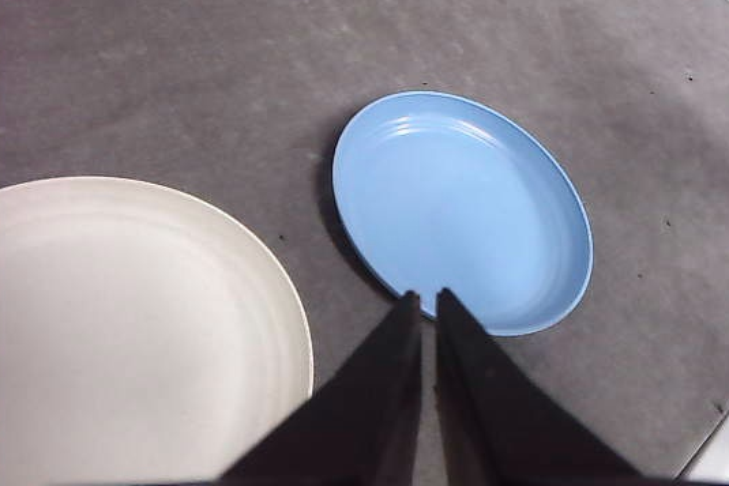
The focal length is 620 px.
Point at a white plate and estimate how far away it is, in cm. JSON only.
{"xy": [149, 339], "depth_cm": 31.4}
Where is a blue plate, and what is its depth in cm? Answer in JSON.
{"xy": [451, 199], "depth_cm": 44.9}
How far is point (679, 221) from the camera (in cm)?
55.9
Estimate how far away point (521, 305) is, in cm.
41.4
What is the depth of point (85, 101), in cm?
38.2
